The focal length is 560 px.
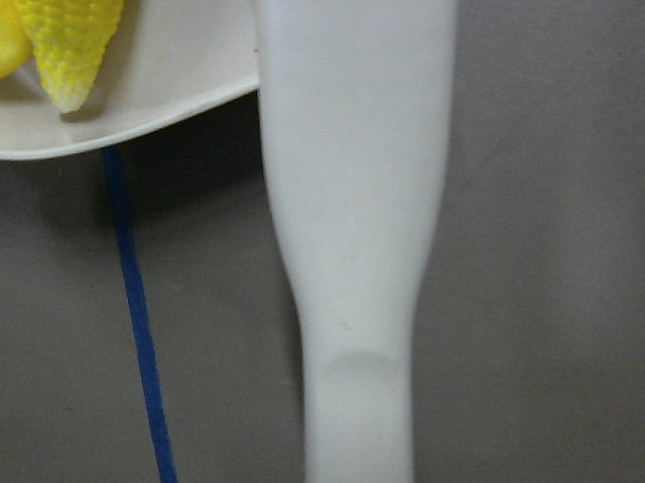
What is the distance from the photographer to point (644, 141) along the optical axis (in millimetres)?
215

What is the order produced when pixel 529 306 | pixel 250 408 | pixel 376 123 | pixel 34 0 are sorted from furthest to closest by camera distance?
pixel 250 408
pixel 529 306
pixel 34 0
pixel 376 123

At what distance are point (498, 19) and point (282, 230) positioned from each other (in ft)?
0.462

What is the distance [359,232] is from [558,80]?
5.42 inches

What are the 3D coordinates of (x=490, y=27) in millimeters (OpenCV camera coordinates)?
(65, -83, 216)

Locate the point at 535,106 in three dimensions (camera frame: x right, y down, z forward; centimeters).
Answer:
(8.3, -5.3, 21.9)

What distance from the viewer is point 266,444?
0.269 meters

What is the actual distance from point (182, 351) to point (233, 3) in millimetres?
160

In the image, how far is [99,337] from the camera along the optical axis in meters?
0.276

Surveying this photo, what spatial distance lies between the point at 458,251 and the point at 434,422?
0.078 m

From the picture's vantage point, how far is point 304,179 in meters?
0.125

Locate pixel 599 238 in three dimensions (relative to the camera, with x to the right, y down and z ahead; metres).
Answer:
(0.109, -0.001, 0.225)

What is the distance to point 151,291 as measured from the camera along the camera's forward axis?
0.266 m

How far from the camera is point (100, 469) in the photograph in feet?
0.954

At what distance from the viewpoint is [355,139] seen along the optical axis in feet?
0.398

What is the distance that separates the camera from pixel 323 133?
122 millimetres

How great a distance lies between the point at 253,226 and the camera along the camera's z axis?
9.82 inches

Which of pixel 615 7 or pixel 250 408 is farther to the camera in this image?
pixel 250 408

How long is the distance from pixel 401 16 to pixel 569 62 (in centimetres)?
12.3

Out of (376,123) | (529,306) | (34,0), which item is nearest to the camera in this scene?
(376,123)

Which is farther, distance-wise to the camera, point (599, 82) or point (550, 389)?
point (550, 389)

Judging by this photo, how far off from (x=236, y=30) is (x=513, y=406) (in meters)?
0.197

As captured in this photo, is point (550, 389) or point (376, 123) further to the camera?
point (550, 389)
